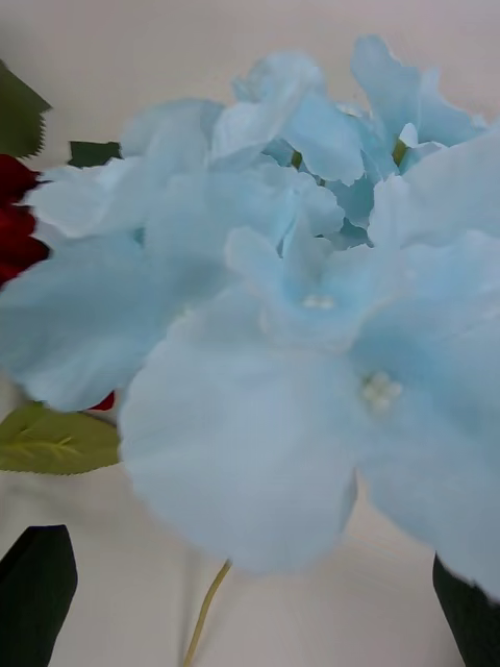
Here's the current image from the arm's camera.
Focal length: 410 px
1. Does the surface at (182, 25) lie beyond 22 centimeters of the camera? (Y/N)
N
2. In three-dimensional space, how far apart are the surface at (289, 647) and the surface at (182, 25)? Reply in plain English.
The straight-line distance between the surface at (289, 647) and the surface at (182, 25) is 28.5 centimeters.
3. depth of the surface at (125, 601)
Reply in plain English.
Along the camera's viewing axis, the surface at (125, 601) is 21.6 centimeters out.
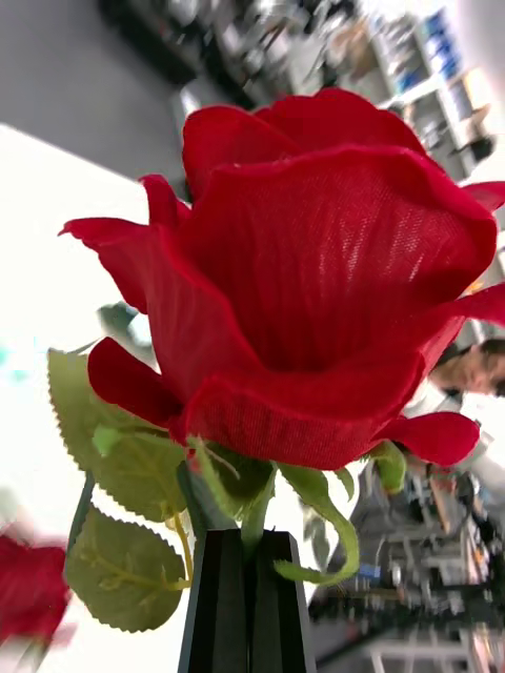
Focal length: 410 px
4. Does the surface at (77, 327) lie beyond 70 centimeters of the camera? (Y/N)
N
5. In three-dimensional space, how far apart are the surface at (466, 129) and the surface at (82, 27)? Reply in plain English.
The straight-line distance between the surface at (466, 129) and the surface at (82, 27) is 433.7 centimeters.
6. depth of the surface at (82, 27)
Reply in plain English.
Along the camera's viewing axis, the surface at (82, 27) is 198.0 centimeters out.
